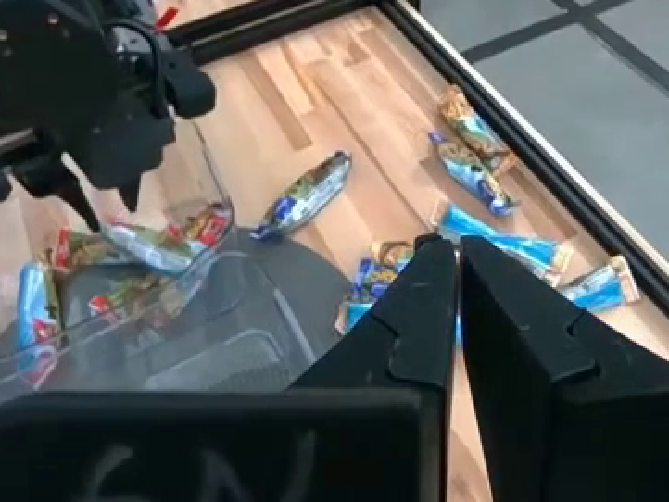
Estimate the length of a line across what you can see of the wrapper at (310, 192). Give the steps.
Actual size ≈ 12.4 cm
Endpoints: (266, 238), (349, 154)
Size in the image = √((349 - 266)² + (238 - 154)²) = 118 px
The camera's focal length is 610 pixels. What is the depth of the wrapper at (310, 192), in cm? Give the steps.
Distance from the camera = focal length × actual size / size in the image = 610 × 12.4 / 118 = 64.1 cm
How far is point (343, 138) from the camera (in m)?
0.693
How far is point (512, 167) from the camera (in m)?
0.643
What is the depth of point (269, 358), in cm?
52.0
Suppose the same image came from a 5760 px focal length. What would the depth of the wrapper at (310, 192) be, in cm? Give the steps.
Distance from the camera = focal length × actual size / size in the image = 5760 × 12.4 / 118 = 605.3 cm
